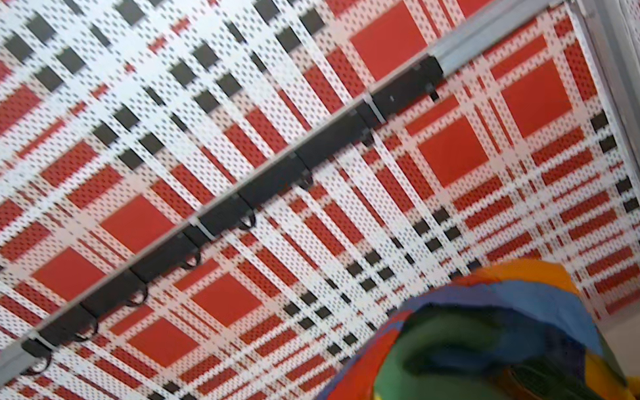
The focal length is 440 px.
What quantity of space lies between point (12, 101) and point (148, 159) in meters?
0.13

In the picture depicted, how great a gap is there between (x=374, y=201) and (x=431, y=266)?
0.13 metres

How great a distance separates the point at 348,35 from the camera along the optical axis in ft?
1.53

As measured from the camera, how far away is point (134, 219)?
1.906ft

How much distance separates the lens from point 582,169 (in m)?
0.52

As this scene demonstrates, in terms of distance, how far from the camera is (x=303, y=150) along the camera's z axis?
1.612ft

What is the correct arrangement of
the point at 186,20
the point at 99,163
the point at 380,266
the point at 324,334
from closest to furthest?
1. the point at 186,20
2. the point at 99,163
3. the point at 380,266
4. the point at 324,334

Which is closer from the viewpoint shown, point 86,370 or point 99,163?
point 99,163

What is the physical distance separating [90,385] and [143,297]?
0.594ft

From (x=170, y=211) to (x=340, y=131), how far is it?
0.768ft

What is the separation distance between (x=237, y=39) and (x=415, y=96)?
0.19m

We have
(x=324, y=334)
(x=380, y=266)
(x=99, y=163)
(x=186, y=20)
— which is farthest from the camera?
(x=324, y=334)

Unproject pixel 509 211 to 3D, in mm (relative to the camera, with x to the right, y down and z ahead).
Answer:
(256, 15, 556)

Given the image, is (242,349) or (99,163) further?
(242,349)

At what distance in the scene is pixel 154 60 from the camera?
49.1cm

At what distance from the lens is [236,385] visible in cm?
72.6

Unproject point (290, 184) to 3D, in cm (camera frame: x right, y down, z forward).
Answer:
(-2.8, -1.6, 50.9)

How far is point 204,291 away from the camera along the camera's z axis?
0.64 metres

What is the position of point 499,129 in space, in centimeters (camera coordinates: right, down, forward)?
(21.8, -7.9, 50.2)

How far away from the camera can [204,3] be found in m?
0.46

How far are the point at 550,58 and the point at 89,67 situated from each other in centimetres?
48.8

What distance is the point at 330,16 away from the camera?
0.46 m

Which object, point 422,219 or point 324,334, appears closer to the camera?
point 422,219
